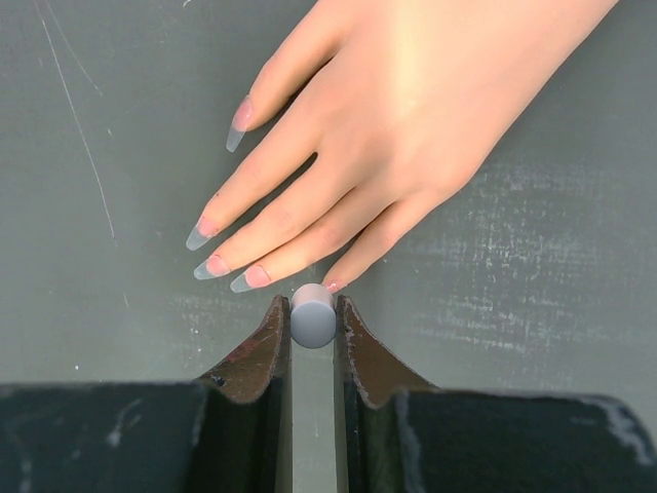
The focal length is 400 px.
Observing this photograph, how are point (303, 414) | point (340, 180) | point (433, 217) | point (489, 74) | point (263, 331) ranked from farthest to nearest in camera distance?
point (303, 414), point (433, 217), point (340, 180), point (489, 74), point (263, 331)

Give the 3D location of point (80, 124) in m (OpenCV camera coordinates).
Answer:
(-0.121, -0.061, 0.195)

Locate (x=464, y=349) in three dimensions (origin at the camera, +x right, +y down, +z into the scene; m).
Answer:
(0.062, 0.045, 0.182)

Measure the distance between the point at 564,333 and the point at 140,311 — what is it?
0.203 meters

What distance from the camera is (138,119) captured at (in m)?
0.189

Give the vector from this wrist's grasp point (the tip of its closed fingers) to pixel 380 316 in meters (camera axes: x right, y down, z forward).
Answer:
(0.028, 0.011, 0.037)

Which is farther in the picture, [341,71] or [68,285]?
[68,285]

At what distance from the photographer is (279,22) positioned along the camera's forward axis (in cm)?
16.9

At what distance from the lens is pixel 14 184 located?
207mm

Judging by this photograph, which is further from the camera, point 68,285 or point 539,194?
point 68,285

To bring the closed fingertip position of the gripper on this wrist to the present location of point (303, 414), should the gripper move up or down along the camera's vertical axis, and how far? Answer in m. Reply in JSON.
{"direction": "down", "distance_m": 0.063}

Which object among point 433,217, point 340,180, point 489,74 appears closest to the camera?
point 489,74

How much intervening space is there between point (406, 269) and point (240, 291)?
0.078m

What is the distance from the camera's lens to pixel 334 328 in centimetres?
12.5

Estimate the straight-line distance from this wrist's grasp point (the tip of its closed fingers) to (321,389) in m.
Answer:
0.070

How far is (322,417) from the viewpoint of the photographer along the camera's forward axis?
20.1cm

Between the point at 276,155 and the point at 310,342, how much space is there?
0.242 feet

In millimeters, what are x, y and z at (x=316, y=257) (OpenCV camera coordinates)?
(-5, 3, 173)

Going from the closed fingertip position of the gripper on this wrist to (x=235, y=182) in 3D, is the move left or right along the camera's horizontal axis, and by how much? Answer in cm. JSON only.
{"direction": "left", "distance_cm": 3.5}

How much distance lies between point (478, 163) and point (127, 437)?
0.145 meters

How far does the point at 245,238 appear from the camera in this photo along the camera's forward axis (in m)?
0.174

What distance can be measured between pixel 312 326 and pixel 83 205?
0.491 feet

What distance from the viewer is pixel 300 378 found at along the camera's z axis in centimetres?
19.9

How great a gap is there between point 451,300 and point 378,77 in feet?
0.325

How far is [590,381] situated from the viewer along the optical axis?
0.175 metres

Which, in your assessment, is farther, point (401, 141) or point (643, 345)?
point (643, 345)

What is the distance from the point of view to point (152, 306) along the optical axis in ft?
0.676
